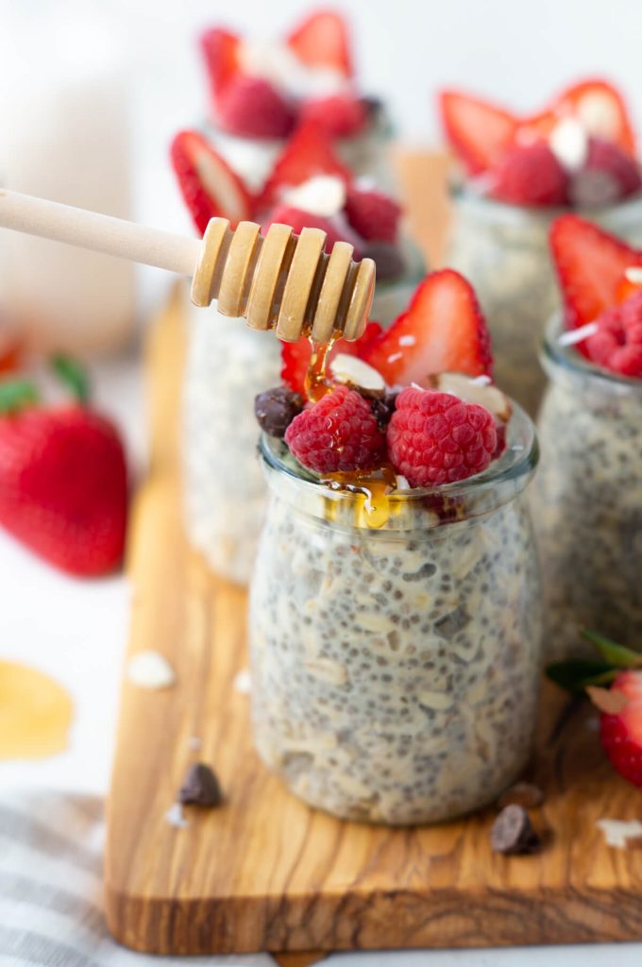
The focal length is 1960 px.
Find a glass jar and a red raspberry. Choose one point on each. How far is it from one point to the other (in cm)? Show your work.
Glass jar: pixel (397, 639), depth ≈ 41.2 cm
Red raspberry: pixel (439, 437), depth ≈ 39.5 cm
Gap in the image plane ≈ 4.3 cm
Depth gap = 41.2 - 39.5 = 1.7 cm
Straight-line distance = √(gap in the image plane² + depth gap²) = √(4.3² + 1.7²) = 4.6 cm
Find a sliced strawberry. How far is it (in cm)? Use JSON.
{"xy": [434, 333], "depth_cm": 43.0}
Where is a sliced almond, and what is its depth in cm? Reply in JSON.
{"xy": [473, 393], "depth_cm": 42.2}
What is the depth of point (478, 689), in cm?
42.5
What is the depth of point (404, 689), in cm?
41.8
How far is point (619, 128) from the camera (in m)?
0.58
